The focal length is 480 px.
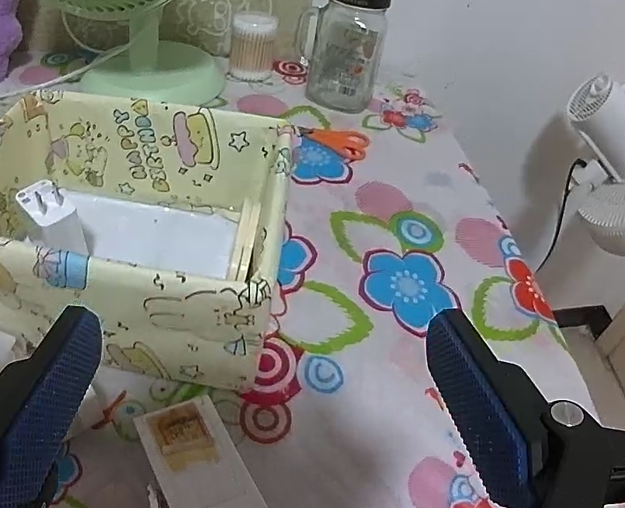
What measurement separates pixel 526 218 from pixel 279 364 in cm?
80.0

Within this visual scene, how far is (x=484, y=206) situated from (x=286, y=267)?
22.1 centimetres

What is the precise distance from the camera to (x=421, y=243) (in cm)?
39.8

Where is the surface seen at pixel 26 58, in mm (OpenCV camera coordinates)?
(-387, -257, 526)

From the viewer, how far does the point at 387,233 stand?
0.398 m

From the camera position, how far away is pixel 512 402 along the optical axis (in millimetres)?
82

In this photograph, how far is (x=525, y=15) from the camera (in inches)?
24.19

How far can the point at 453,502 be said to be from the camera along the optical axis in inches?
9.59

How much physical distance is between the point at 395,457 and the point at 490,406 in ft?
0.655

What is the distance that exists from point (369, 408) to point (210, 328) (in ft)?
0.390

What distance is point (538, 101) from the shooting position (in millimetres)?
729

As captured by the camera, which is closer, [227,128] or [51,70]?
[227,128]

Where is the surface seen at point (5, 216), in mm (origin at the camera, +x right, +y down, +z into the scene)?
(-207, -20, 277)

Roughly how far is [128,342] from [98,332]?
5.19 inches

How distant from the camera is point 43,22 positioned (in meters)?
0.523

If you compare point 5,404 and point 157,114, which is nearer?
point 5,404

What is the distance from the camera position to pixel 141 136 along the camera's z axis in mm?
315

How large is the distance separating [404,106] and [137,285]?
46.3 cm

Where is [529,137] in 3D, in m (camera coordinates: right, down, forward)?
(0.396, -0.195, 0.782)

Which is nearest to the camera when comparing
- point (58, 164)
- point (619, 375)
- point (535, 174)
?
point (58, 164)

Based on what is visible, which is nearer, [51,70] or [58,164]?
[58,164]

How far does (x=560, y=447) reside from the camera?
7.1cm

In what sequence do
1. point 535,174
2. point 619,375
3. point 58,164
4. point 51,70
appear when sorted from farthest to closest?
point 619,375, point 535,174, point 51,70, point 58,164
